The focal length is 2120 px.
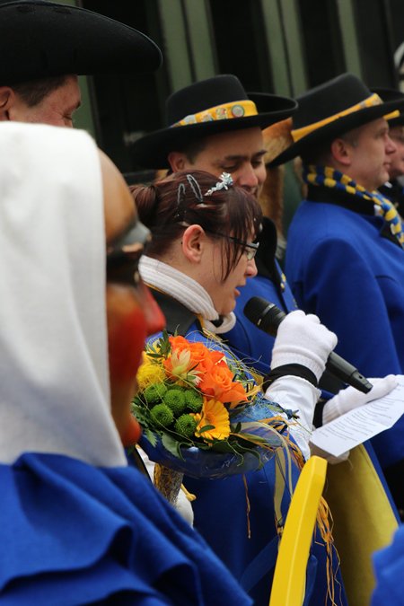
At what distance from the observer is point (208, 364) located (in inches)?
170

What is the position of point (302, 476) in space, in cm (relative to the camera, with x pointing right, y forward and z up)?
(17, 351, -29)

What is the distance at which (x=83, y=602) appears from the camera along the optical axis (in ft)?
7.18

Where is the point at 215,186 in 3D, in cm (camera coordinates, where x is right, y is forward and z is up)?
(4, 536, 29)

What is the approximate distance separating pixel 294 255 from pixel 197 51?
316 cm

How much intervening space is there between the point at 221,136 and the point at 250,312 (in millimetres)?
1737

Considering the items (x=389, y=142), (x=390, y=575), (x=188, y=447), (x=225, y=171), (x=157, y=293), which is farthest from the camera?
(x=389, y=142)

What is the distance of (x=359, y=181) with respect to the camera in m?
8.37

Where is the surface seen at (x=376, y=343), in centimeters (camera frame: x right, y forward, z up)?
(58, 701, -13)

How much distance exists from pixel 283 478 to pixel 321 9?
28.7 feet

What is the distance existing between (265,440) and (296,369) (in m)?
1.00

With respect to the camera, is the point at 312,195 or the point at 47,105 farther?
the point at 312,195

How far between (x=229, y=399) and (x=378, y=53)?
9662 mm

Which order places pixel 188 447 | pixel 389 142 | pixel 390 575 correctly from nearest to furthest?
pixel 390 575 < pixel 188 447 < pixel 389 142

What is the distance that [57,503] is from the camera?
2352 mm

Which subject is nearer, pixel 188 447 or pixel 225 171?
pixel 188 447

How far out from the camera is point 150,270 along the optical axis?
201 inches

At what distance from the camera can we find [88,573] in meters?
2.24

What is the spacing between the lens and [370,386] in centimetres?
563

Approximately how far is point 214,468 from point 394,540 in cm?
187

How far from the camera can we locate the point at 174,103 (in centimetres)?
788

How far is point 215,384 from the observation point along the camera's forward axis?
4.24 metres
